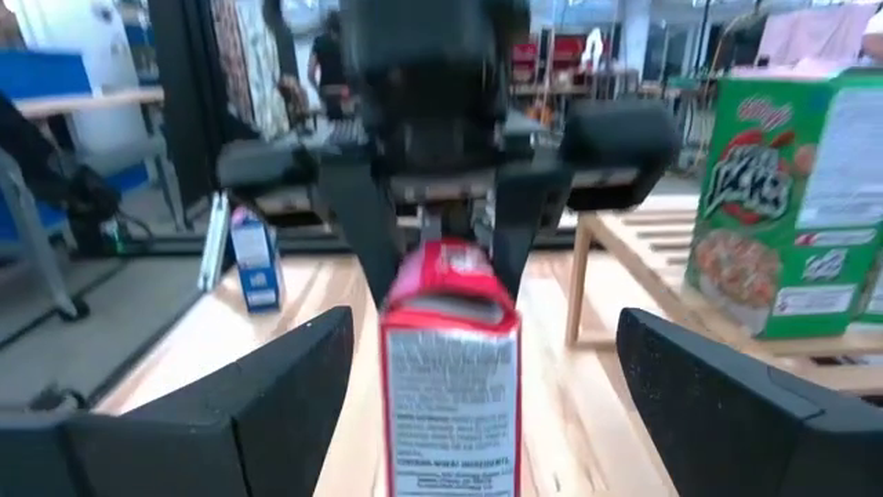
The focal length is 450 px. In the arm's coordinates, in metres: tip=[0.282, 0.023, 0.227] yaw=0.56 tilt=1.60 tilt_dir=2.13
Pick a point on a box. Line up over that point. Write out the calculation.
Box: at (449, 373)
Going straight down, the gripper lands at: (489, 327)
Error right in the image ≈ -0.010 m
Error up in the image ≈ -0.012 m
Image right, in the arm's axes = (cos(yaw), sin(yaw)) = (cos(0.56), sin(0.56)) = (0.847, 0.531)
Image up, in the arm's axes = (-sin(yaw), cos(yaw)) = (-0.531, 0.847)
Move = error right × image right + error up × image up = -0.010 × (0.847, 0.531) + (-0.012) × (-0.531, 0.847) = (-0.002, -0.015) m
Target = tip + move = (0.282, 0.023) + (-0.002, -0.015) = (0.280, 0.008) m
Distance to move = √((-0.002)² + (-0.015)²) = 0.015 m
Lined up already (within 0.02 m)? 0.015 < 0.02, so yes
